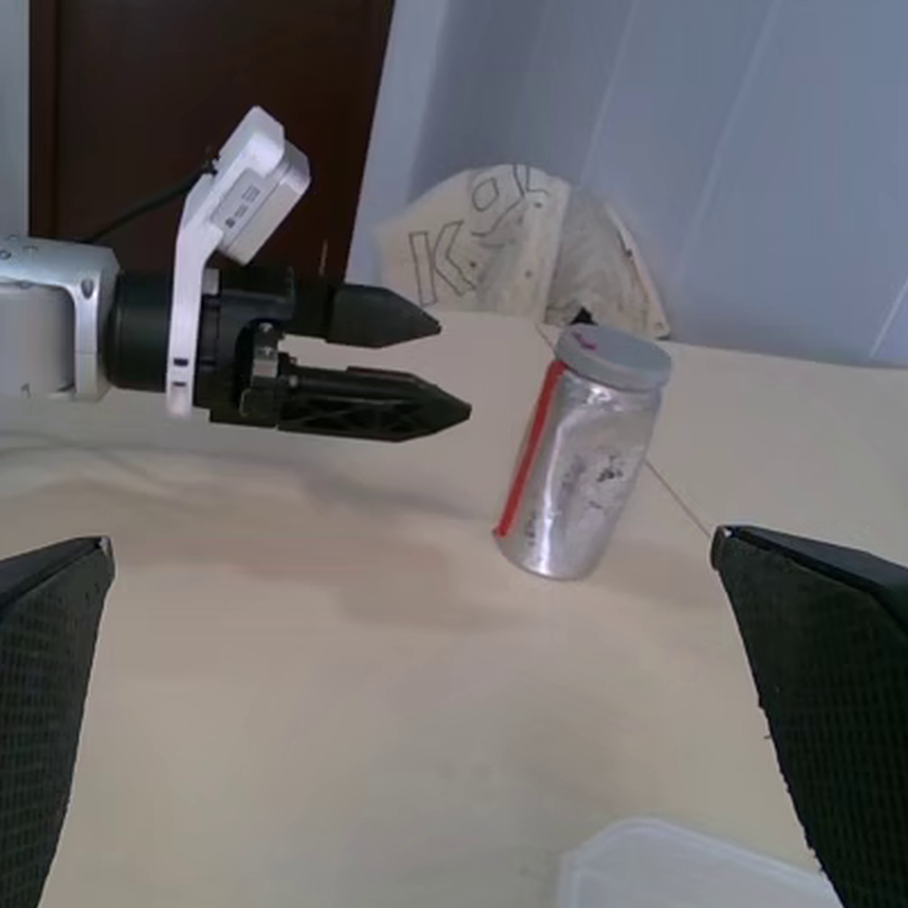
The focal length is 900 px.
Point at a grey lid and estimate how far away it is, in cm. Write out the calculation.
Pixel: (601, 353)
Endpoints: (559, 342), (670, 374)
Apparent size = √((670 − 559)² + (374 − 342)²) = 116 px
Physical size ≈ 4.8 cm
Depth = focal length × physical size ÷ apparent size = 900 × 4.8 ÷ 116 = 37.2 cm
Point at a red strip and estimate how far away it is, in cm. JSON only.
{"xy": [556, 369], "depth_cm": 38.3}
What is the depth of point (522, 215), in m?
1.360
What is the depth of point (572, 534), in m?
0.401
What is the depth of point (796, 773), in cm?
8.5
